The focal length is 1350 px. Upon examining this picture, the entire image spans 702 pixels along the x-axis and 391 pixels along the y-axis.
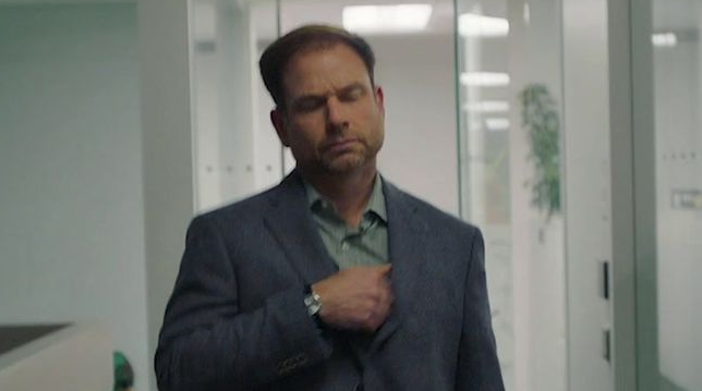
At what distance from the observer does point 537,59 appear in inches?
217

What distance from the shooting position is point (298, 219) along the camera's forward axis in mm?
1915

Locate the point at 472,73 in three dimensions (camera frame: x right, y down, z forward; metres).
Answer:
(0.42, -0.42, 4.71)

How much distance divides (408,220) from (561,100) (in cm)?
357

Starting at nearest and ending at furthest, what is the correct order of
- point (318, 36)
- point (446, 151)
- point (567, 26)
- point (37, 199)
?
point (318, 36) → point (567, 26) → point (446, 151) → point (37, 199)

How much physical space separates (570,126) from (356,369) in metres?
3.54

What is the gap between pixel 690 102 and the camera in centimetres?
375

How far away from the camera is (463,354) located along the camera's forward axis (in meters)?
1.94

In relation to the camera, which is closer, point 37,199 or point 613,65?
point 613,65

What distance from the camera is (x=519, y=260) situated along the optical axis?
672 cm

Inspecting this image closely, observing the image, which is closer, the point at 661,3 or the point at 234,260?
the point at 234,260

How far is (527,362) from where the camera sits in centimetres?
659

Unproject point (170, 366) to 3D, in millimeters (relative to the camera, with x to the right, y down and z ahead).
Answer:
(-247, 235, 1837)

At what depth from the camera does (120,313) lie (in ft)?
32.6

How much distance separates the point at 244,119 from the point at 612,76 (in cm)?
196

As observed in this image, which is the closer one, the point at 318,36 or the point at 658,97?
the point at 318,36

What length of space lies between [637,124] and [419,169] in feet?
7.10

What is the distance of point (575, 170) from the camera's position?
5149 millimetres

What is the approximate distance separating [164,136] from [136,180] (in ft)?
14.9

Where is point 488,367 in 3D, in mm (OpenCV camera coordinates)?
(198, 248, 1932)

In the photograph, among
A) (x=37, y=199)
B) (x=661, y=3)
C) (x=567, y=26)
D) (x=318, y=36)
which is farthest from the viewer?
(x=37, y=199)

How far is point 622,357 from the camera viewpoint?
4.49 m

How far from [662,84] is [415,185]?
284 centimetres
